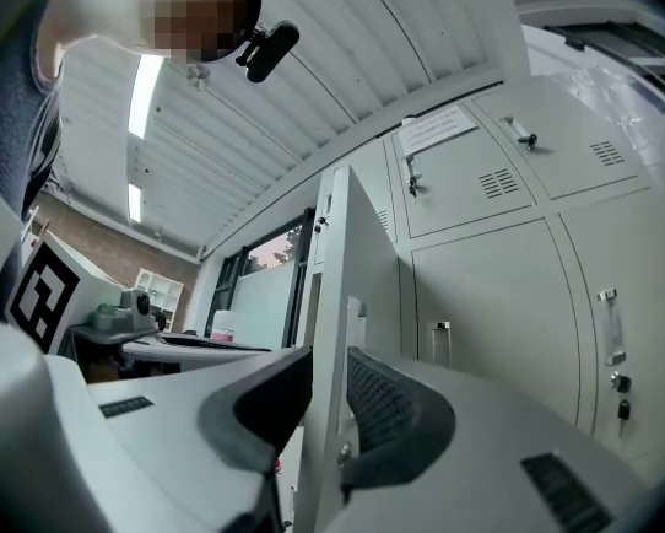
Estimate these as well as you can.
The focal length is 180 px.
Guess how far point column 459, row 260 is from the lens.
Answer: 0.29 m.
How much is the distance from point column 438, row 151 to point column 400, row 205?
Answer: 0.18 m.
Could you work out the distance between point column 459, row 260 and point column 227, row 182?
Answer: 2.55 m.
